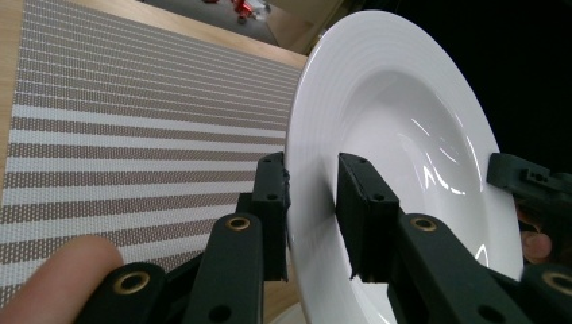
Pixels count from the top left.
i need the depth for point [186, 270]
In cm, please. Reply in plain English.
Somewhere near 6.6 centimeters.
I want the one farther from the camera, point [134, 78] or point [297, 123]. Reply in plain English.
Point [134, 78].
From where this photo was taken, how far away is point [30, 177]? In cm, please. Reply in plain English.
The camera is 17.8 centimeters from point [30, 177].
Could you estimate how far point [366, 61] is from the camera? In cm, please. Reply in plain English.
13.5 centimeters, roughly.
